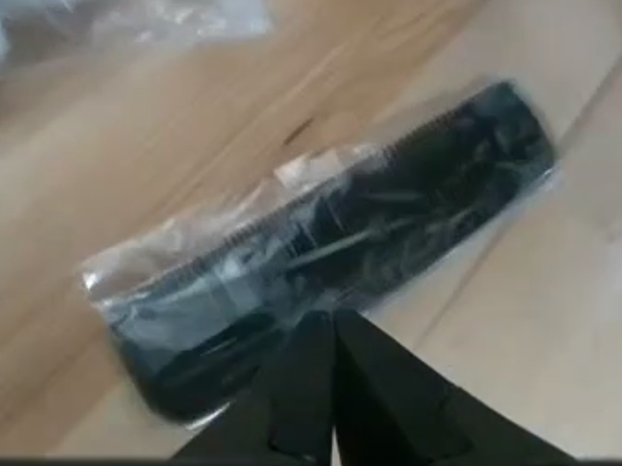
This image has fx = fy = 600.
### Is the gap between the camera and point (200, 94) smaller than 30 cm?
Yes.

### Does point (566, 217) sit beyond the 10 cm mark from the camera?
Yes.

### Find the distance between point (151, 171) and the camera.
11.8 cm.

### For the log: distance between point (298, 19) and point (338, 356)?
8.8 cm.

